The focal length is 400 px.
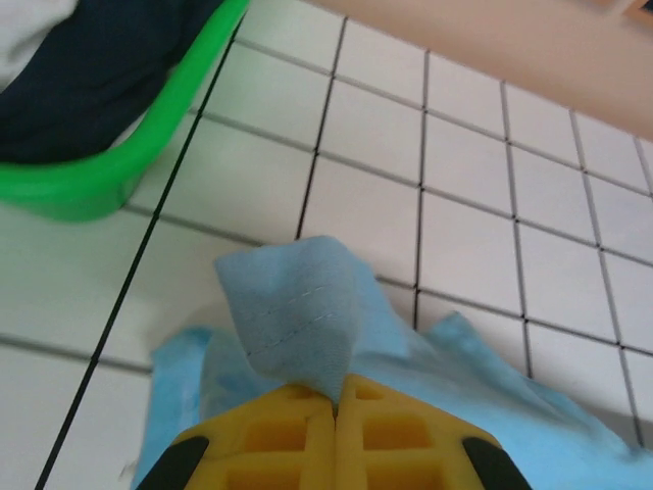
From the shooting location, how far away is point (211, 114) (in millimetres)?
329

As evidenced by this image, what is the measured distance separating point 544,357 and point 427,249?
0.417ft

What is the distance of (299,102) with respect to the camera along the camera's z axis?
1.192ft

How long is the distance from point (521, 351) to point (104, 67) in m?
0.343

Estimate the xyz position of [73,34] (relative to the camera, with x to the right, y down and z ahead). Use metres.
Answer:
(-0.133, -0.113, 0.212)

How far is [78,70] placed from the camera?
21.0cm

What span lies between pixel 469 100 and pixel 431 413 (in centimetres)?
43.9

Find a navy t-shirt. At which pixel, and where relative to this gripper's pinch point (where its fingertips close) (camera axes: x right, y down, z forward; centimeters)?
(93, 71), offset (-12.4, -12.7, 11.8)

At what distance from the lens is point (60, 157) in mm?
203

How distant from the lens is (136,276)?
255 millimetres

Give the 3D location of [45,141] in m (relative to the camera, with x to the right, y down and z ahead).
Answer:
(-0.141, -0.053, 0.202)

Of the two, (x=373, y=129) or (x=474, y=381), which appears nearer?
(x=474, y=381)

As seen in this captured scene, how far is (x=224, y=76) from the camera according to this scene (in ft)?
1.151

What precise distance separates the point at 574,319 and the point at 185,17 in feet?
1.234

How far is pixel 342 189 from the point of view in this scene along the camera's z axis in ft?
1.098

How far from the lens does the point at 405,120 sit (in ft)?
1.295

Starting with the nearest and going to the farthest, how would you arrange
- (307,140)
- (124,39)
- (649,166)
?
(124,39) < (307,140) < (649,166)

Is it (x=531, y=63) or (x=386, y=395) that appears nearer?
(x=386, y=395)
